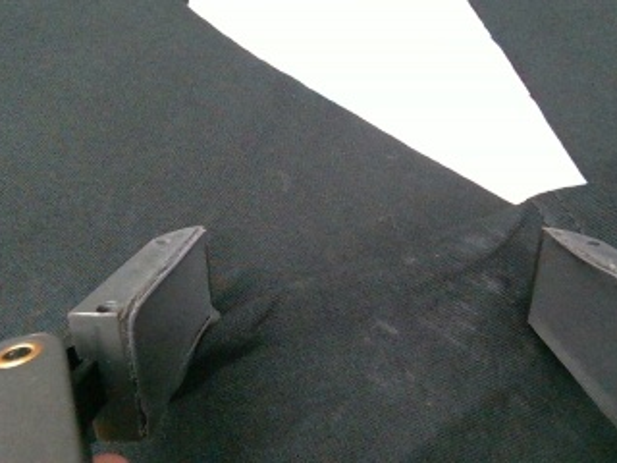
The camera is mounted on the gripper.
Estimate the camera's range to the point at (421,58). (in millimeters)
around 145 millimeters
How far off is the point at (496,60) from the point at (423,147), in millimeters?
around 49 millimeters
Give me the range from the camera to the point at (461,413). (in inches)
around 3.1 inches
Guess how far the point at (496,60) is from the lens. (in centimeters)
around 14.2 centimeters
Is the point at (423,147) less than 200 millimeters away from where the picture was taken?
yep
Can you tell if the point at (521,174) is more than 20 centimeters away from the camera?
nope
